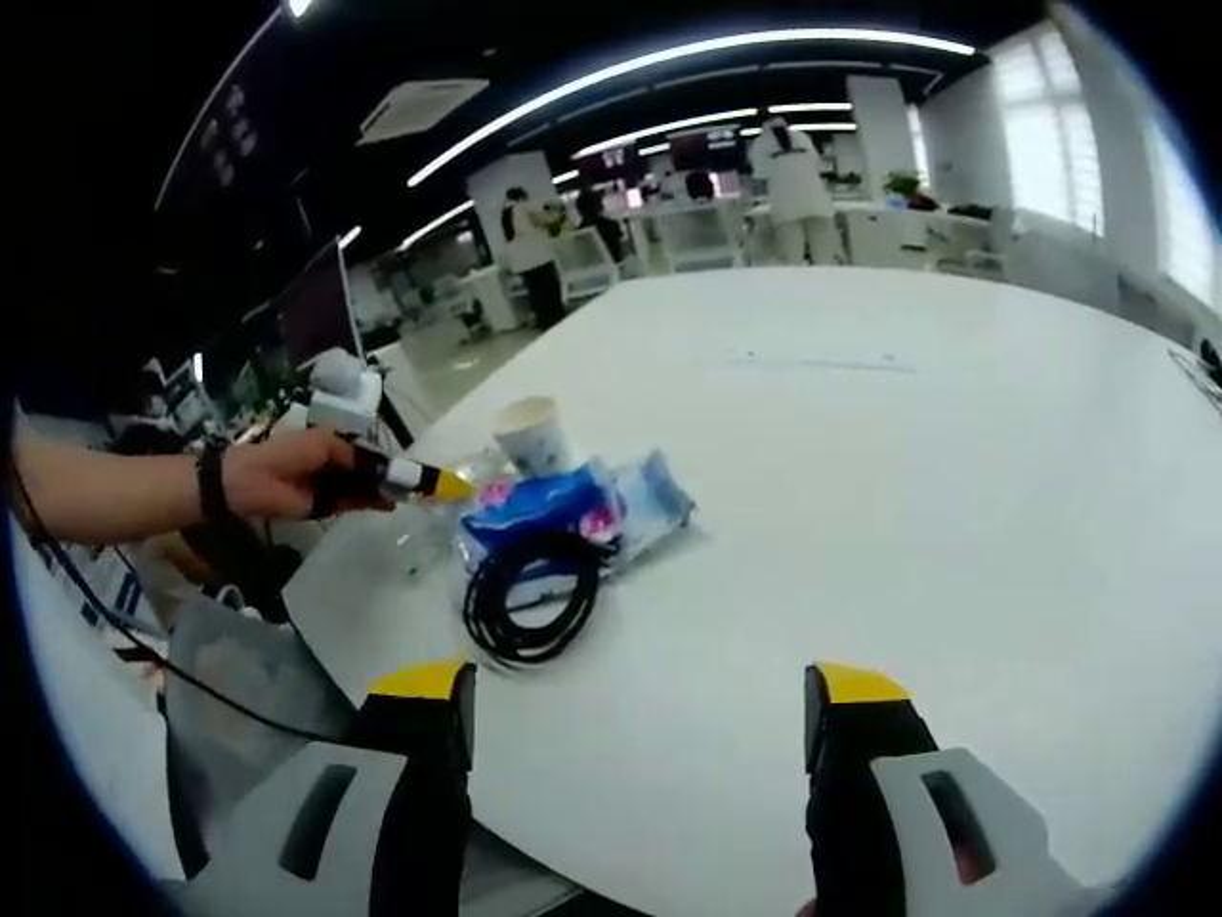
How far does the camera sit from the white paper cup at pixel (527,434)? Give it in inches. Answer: 14.3 in from the camera.
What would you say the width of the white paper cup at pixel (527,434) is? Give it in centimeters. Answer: Close to 6.1 cm.
